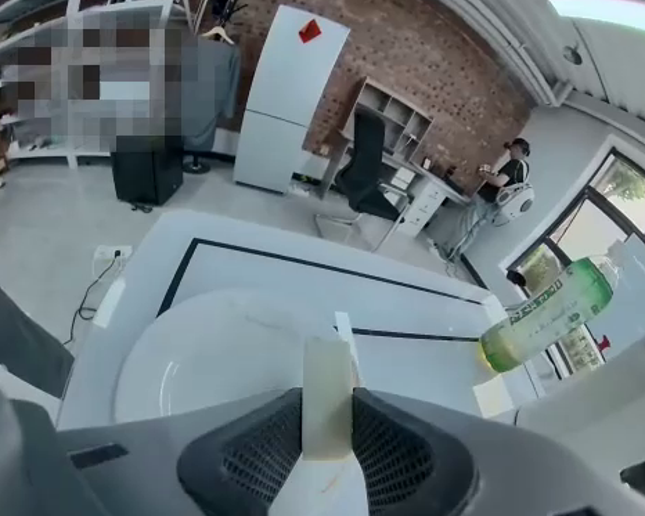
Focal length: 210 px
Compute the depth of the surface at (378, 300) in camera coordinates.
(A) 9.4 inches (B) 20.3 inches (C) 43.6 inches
A
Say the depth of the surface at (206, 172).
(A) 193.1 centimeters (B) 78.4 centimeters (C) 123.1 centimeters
A
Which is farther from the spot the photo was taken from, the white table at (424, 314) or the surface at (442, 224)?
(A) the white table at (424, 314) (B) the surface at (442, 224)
B
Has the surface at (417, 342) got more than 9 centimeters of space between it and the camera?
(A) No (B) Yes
B
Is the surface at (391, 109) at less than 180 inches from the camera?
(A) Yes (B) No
A
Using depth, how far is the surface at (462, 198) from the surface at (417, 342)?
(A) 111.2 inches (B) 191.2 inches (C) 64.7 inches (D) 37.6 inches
A
